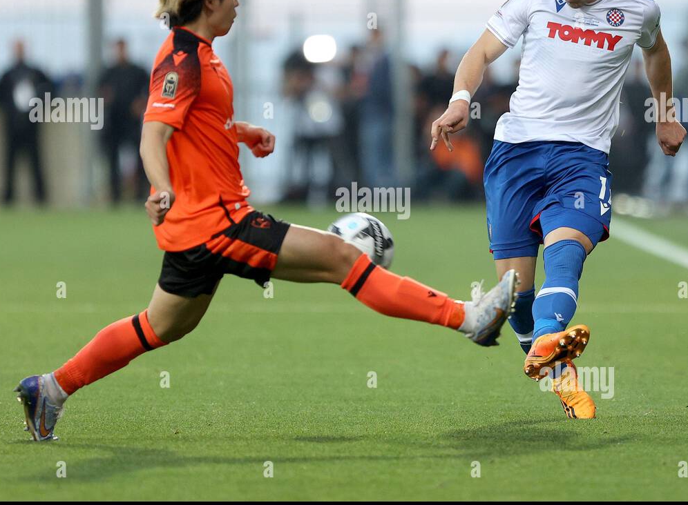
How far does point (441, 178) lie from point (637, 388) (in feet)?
52.8

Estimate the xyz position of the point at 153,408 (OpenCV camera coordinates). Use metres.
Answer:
(-0.86, 0.71, 6.61)

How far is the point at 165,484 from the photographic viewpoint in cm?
499

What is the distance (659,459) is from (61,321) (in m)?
5.50

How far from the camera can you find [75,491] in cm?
488

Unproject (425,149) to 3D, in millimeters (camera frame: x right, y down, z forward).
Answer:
(1315, -1660, 23443)

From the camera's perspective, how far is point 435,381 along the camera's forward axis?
7447mm

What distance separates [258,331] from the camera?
374 inches

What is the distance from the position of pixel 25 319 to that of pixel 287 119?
1341cm

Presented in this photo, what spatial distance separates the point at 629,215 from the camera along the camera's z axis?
68.8 ft

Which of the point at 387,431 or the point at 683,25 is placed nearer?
the point at 387,431

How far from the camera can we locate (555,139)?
637cm

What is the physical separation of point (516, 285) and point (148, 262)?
9.01m

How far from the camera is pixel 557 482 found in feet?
16.3

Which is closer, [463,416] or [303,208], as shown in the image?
[463,416]

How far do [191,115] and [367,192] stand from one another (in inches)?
684

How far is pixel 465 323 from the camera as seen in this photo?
5.51 metres

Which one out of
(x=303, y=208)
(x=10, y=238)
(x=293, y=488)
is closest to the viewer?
(x=293, y=488)

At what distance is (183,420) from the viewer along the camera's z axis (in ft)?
20.6

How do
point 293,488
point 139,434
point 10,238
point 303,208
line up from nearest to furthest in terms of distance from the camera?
point 293,488, point 139,434, point 10,238, point 303,208

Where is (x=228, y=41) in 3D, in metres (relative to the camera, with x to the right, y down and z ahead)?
(-1.86, -3.41, 23.61)

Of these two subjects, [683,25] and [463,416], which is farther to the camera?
[683,25]

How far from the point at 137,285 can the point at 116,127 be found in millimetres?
10514
